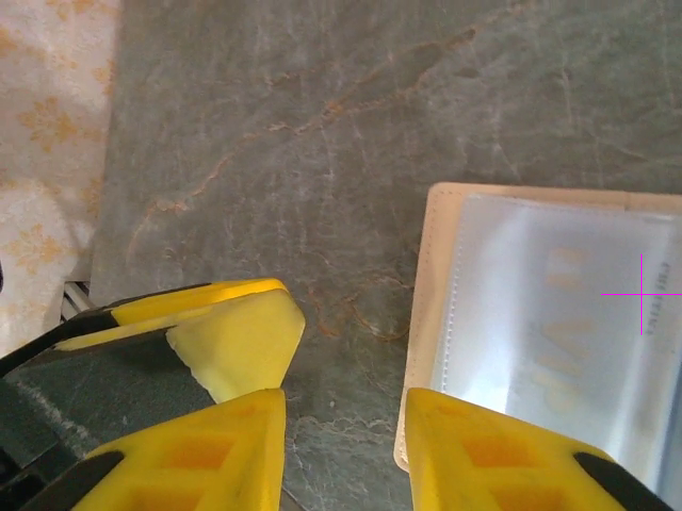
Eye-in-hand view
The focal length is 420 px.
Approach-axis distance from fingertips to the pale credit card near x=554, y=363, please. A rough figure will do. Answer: 2 centimetres
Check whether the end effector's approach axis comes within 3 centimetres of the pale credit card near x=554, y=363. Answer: no
